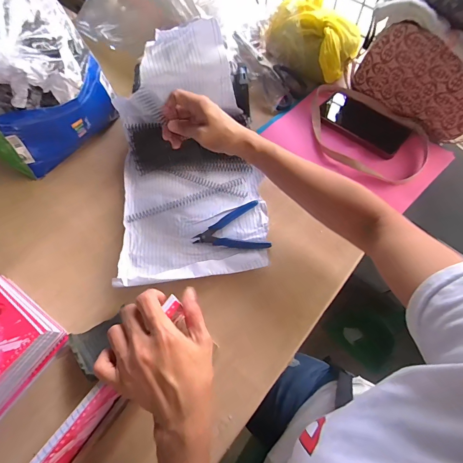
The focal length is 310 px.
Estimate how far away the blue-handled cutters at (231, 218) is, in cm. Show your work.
Edges: (192, 242), (270, 242)
True size ≈ 12.5 cm
Apparent size = 270 − 192 = 78 px
Depth = focal length × true size / apparent size = 310 × 12.5 / 78 = 49.7 cm
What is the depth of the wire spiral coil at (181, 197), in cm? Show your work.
Edges: (125, 198), (258, 194)
True size ≈ 22.4 cm
Apparent size = √((258 − 125)² + (198 − 194)²) = 133 px
Depth = focal length × true size / apparent size = 310 × 22.4 / 133 = 52.2 cm
